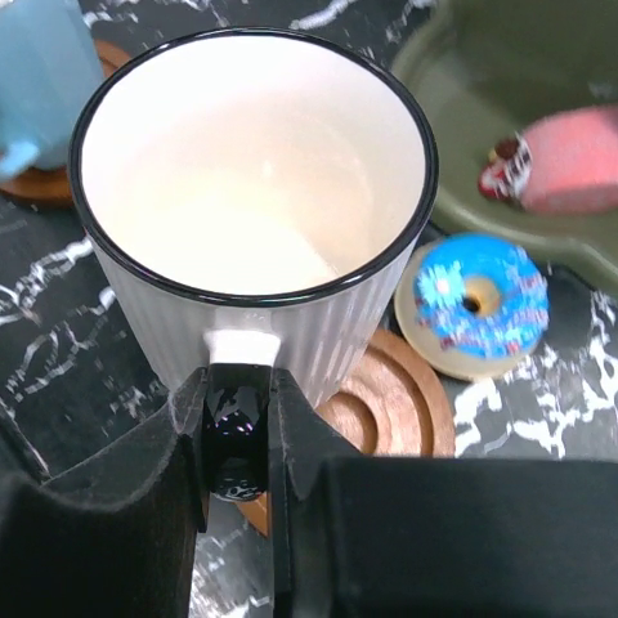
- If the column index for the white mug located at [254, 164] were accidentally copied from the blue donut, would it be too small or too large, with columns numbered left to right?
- too large
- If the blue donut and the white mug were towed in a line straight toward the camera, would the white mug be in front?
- yes
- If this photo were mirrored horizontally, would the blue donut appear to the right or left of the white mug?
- left
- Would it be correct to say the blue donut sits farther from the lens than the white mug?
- yes
